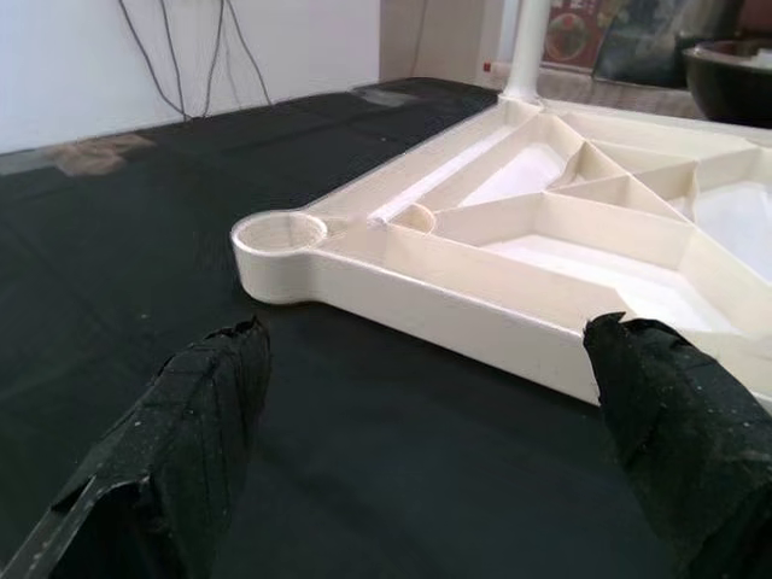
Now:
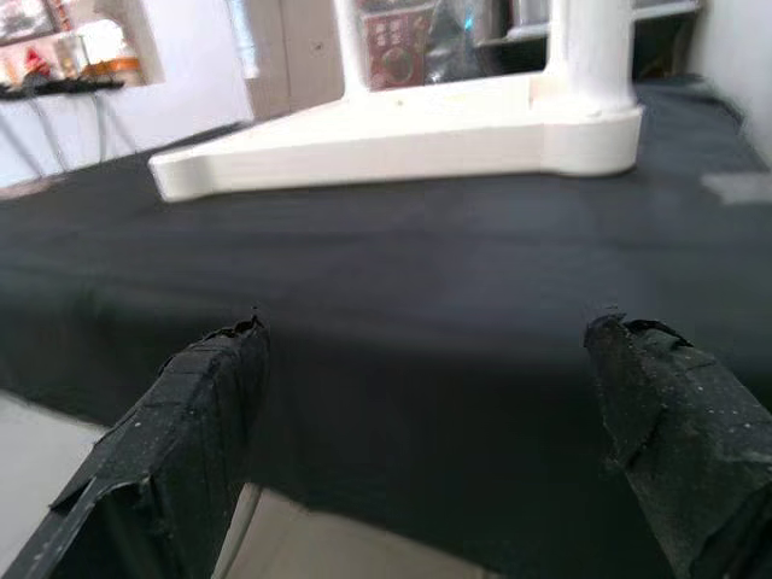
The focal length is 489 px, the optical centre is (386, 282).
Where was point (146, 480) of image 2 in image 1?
on the gripper
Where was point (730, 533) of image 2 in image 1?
on the gripper
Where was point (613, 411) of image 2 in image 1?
on the gripper
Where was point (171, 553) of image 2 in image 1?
on the gripper
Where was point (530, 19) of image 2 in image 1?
out of view
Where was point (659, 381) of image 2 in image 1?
on the gripper
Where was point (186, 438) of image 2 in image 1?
on the gripper
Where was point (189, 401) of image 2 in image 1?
on the gripper
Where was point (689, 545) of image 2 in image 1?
on the gripper
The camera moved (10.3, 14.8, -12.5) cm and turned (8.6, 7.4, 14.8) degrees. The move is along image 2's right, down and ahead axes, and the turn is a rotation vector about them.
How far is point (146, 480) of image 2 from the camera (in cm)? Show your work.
Match in image 1: it moves with the camera, so can't triangulate
Depth by eye ~ 5.8 cm
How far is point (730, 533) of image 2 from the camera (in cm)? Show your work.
Match in image 1: it moves with the camera, so can't triangulate
Depth by eye ~ 6.1 cm
